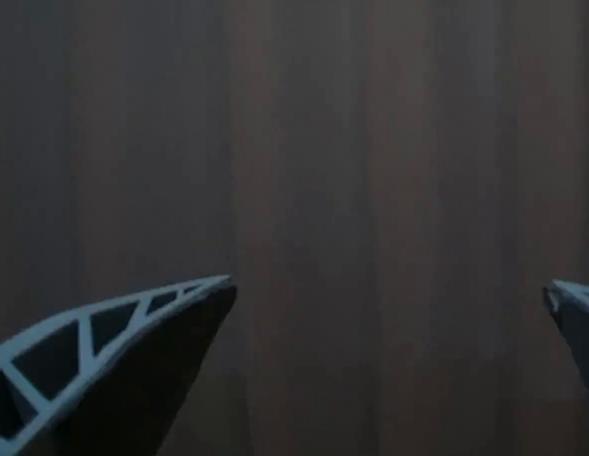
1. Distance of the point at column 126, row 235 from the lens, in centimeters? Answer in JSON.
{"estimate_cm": 82.4}
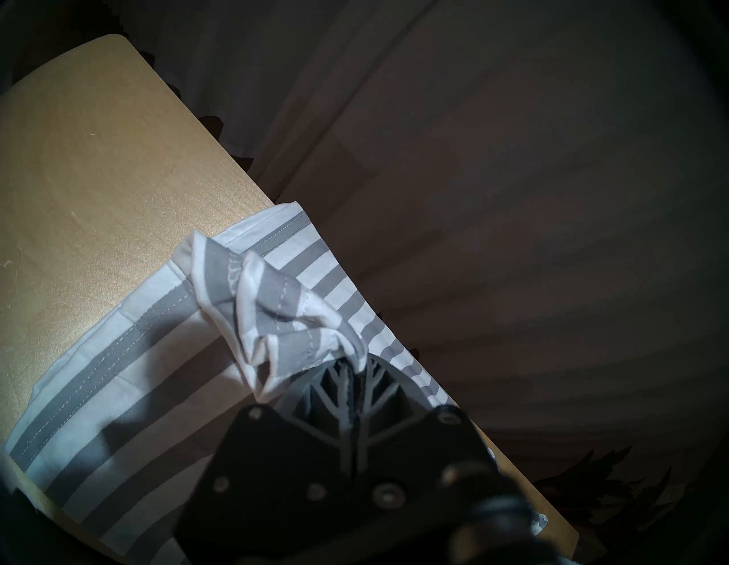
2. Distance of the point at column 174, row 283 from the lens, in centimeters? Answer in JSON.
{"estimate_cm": 17.9}
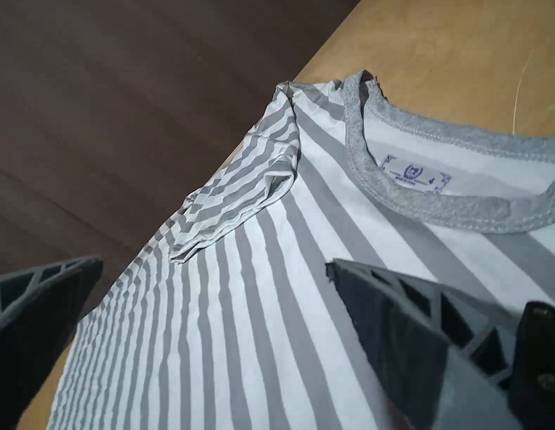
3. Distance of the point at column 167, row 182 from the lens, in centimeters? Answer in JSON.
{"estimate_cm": 104.2}
